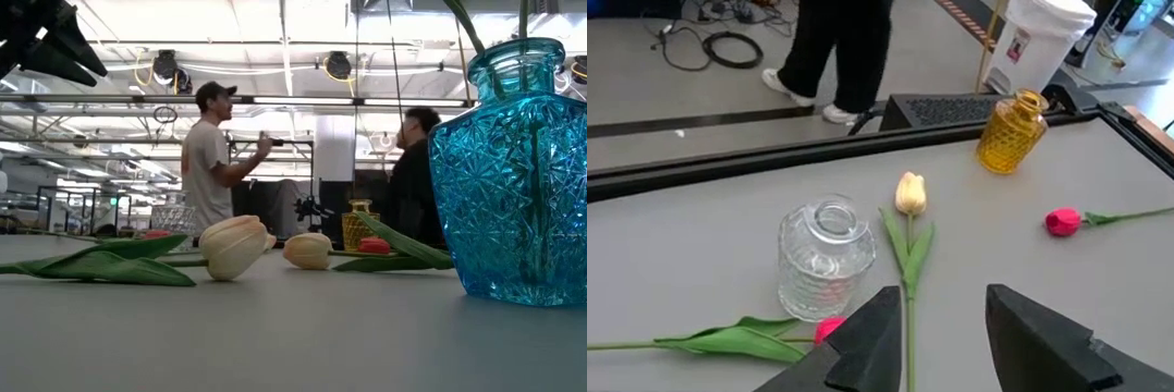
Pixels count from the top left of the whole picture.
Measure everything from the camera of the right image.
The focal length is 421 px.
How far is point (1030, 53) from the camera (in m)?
2.324
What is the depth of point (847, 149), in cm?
47.7
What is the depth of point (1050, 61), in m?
2.342
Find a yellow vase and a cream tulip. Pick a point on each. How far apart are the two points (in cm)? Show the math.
Yellow vase: at (1014, 131), depth ≈ 52.0 cm
Cream tulip: at (909, 193), depth ≈ 44.2 cm
Difference across the image ≈ 15.7 cm
Depth difference = 52.0 − 44.2 = 7.8 cm
Total distance = √(difference across the image² + depth difference²) = √(15.7² + 7.8²) = 17.5 cm
